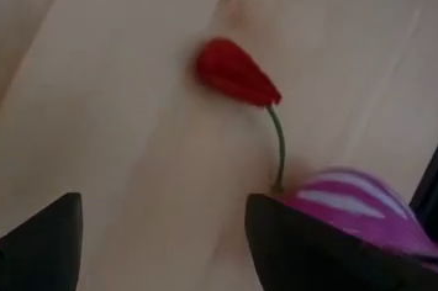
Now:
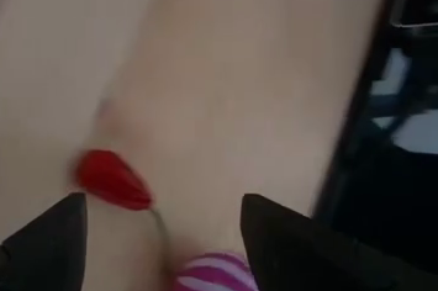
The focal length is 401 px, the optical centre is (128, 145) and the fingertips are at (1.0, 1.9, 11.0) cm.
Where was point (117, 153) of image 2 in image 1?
[240, 45]
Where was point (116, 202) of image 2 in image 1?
[237, 98]
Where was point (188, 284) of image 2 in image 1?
[312, 198]
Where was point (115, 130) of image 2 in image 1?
[239, 20]
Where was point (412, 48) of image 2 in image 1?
out of view
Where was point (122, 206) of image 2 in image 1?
[244, 102]
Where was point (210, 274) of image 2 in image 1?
[337, 188]
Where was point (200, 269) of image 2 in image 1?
[324, 184]
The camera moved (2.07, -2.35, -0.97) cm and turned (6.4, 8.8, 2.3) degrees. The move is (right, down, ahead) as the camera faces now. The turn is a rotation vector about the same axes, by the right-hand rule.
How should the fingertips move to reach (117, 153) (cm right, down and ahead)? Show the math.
In image 1: (240, 45)
Lens distortion: small
Without the rotation = (240, 45) rotated by (-6.4, -8.8, -2.3) degrees = (171, 91)
Disparity in y = 91 − 153 = -62 px
Pixels from centre = 91 − 145 = -54 px
Depth = (focal length × move down − pixels from centre × move ahead) ÷ disparity = (401 × (-2.35) − (-54) × (-0.97)) ÷ (-62) = (-942.35 − 52.38) ÷ (-62) = -994.73 ÷ (-62) = 16.0 cm
Right of the camera = (x − centre x) × depth ÷ focal length = (117 − 128) × 16.0 ÷ 401 = -0.4 cm
Down from the camera = (y − centre y) × depth ÷ focal length = (153 − 145) × 16.0 ÷ 401 = 0.3 cm
Offset = (right, down, depth) − fingertips = (-0.4, 0.3, 16.0) − (1.0, 1.9, 11.0) = (-1.4, -1.6, 5.0) cm
Between the fingers? no
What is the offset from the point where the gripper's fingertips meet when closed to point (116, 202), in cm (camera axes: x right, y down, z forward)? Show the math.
In image 1: (237, 98)
Lens distortion: small
Without the rotation = (237, 98) rotated by (-6.4, -8.8, -2.3) degrees = (171, 141)
Disparity in y = 141 − 202 = -61 px
Pixels from centre = 141 − 145 = -4 px
Depth = (focal length × move down − pixels from centre × move ahead) ÷ disparity = (401 × (-2.35) − (-4) × (-0.97)) ÷ (-61) = (-942.35 − 3.88) ÷ (-61) = -946.23 ÷ (-61) = 15.5 cm
Right of the camera = (x − centre x) × depth ÷ focal length = (116 − 128) × 15.5 ÷ 401 = -0.5 cm
Down from the camera = (y − centre y) × depth ÷ focal length = (202 − 145) × 15.5 ÷ 401 = 2.2 cm
Offset = (right, down, depth) − fingertips = (-0.5, 2.2, 15.5) − (1.0, 1.9, 11.0) = (-1.5, 0.3, 4.5) cm
Between the fingers? no
